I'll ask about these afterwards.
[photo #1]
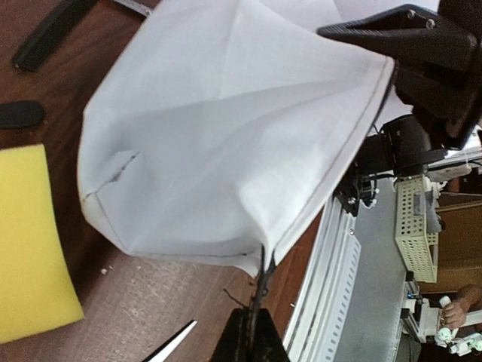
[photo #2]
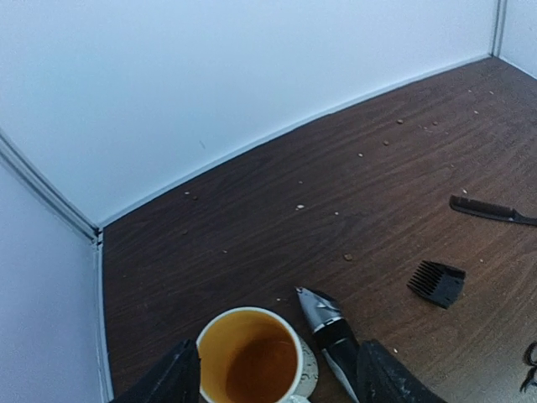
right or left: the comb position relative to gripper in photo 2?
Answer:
Right.
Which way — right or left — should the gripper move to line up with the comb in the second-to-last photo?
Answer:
Left.
